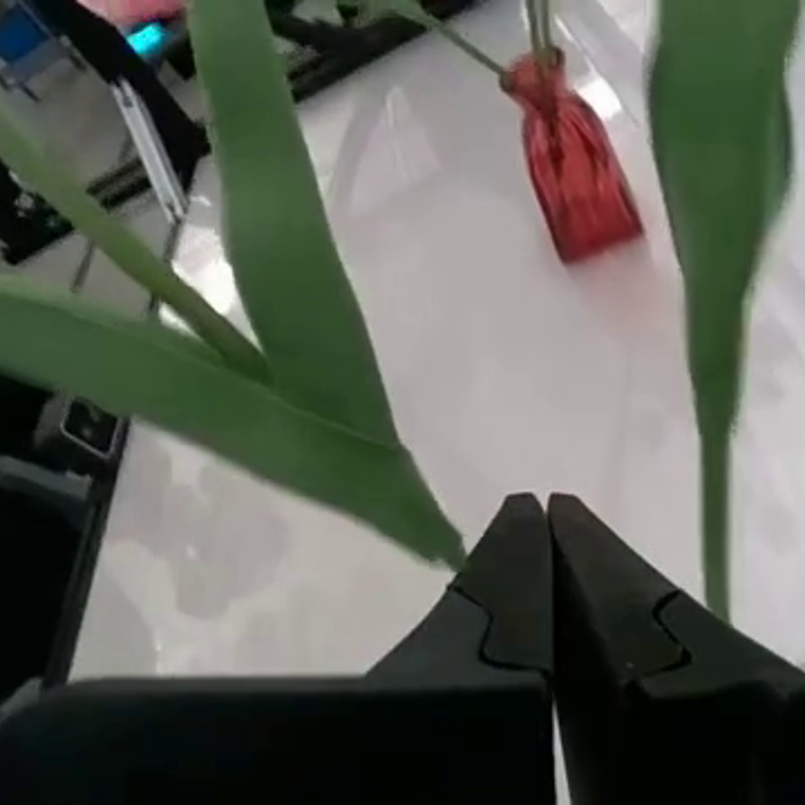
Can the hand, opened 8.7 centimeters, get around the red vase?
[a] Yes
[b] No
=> a
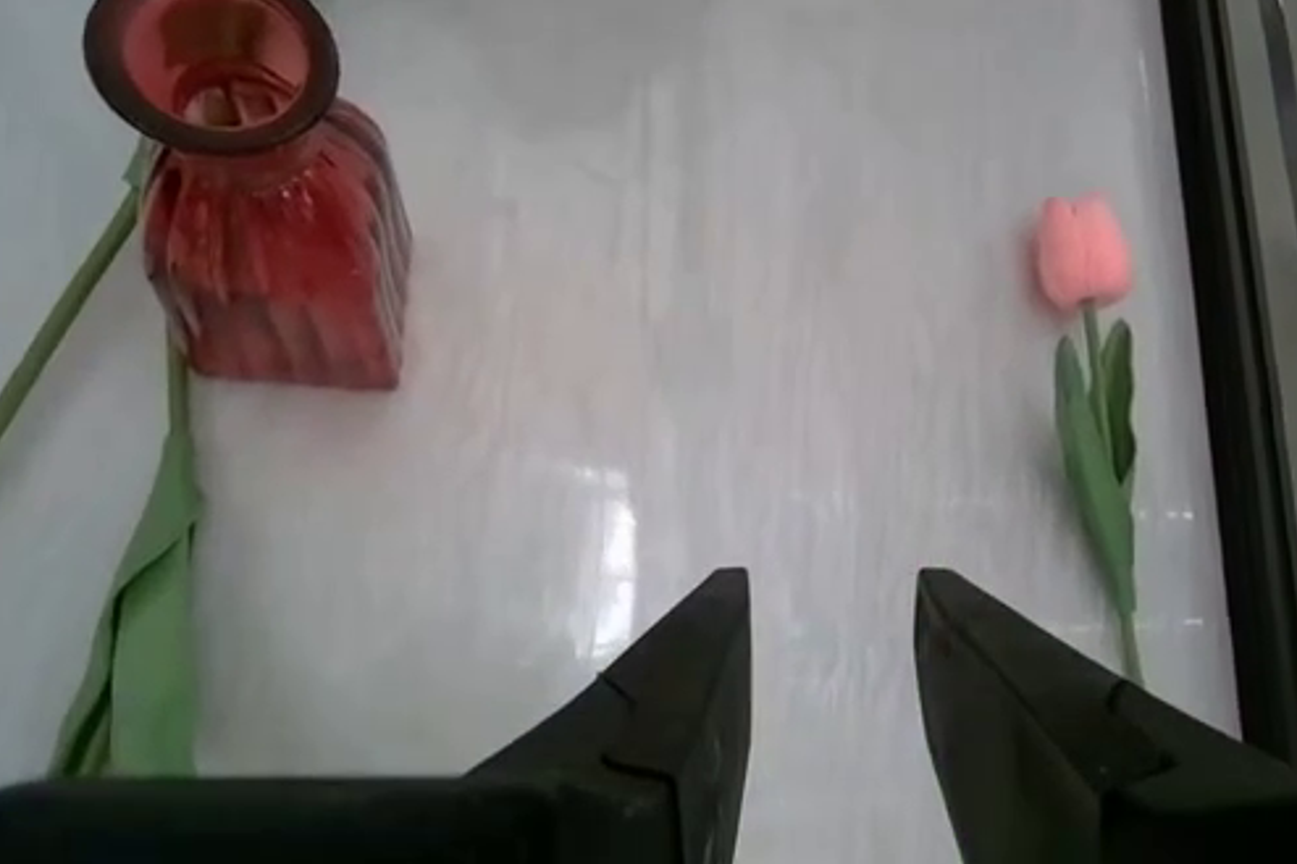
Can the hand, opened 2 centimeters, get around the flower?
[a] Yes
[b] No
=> b
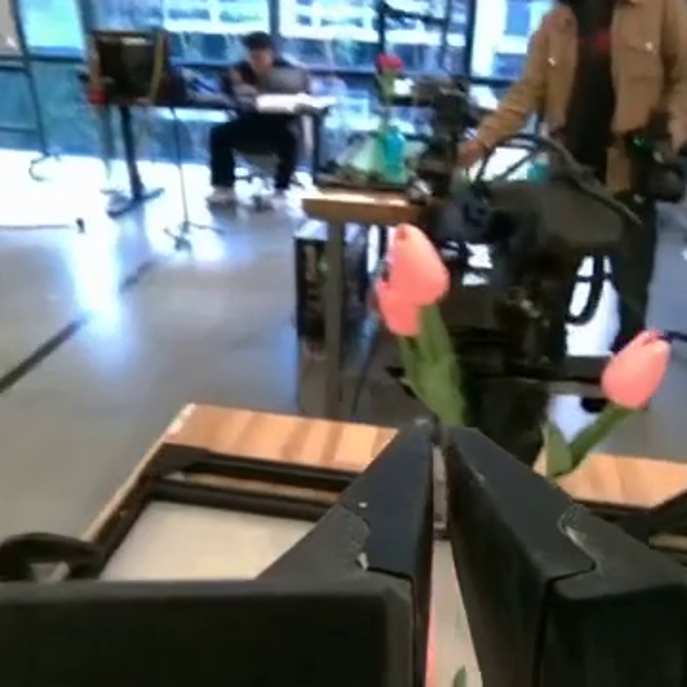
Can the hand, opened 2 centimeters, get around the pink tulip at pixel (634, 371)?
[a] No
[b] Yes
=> a
